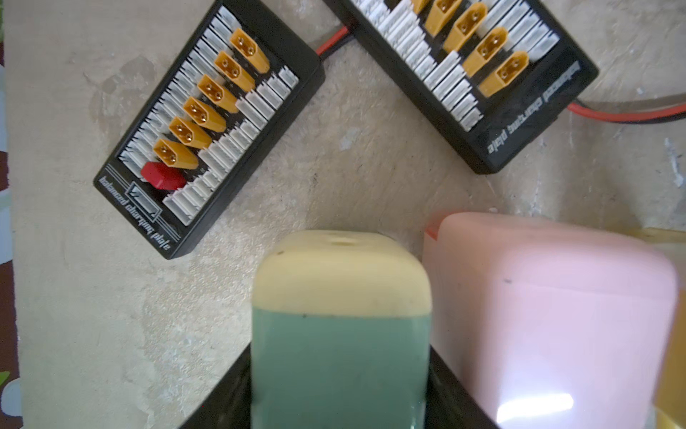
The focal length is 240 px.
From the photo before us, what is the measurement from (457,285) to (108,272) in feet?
0.74

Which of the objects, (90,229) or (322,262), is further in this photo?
(90,229)

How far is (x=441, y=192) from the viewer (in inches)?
5.66

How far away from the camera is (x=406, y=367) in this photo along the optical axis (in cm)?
6.4

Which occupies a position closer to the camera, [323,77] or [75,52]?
[323,77]

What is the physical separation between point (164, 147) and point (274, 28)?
0.09 m

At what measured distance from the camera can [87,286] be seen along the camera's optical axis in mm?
174

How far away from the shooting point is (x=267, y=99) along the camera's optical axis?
5.26 inches

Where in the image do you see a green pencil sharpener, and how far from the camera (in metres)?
[339,334], 0.062 metres

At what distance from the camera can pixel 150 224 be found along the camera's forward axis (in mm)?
145

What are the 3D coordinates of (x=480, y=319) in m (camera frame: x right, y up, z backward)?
(0.043, -0.031, -0.074)

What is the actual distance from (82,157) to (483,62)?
0.840ft

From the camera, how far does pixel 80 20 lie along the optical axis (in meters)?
0.16

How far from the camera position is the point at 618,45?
13.0 cm

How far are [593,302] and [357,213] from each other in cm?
10.5

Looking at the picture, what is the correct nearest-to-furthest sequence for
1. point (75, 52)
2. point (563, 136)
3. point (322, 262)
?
point (322, 262), point (563, 136), point (75, 52)

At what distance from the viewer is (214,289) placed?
0.537 feet

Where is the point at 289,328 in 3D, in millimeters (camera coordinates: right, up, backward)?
(-13, -29, -63)
